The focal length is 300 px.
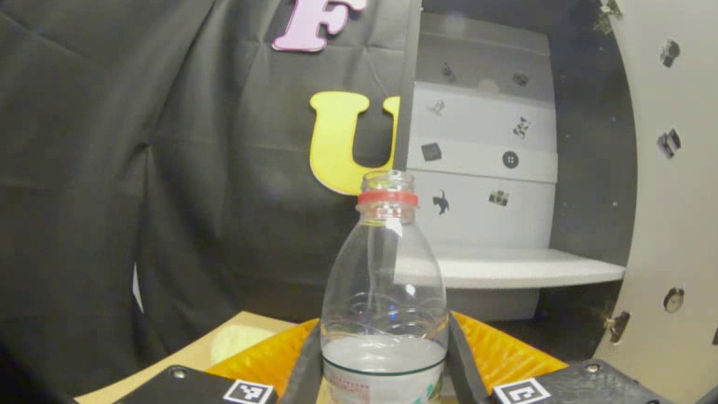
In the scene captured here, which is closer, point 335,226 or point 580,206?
point 580,206

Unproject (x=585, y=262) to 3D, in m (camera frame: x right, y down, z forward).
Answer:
(0.388, 0.136, 0.402)

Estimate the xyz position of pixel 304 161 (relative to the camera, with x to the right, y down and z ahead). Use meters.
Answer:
(-0.155, -0.126, 0.818)

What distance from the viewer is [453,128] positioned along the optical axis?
0.629 metres

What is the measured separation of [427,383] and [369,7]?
1252 mm

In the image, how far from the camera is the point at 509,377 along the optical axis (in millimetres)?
76

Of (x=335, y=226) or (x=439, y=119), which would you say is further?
(x=335, y=226)

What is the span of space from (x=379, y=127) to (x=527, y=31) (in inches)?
21.67

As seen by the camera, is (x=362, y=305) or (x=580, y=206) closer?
(x=362, y=305)

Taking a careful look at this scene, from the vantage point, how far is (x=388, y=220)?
0.125 meters

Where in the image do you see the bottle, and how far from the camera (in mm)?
[384,334], 103 mm

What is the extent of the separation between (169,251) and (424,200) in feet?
2.693

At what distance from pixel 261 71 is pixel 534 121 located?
2.792 feet

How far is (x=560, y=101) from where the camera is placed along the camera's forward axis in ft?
1.888

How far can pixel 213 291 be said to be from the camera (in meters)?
0.868

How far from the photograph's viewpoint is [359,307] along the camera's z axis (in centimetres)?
10.9

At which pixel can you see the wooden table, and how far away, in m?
(179, 358), 0.517 m

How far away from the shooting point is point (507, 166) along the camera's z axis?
0.612m

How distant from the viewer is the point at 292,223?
2.680 ft
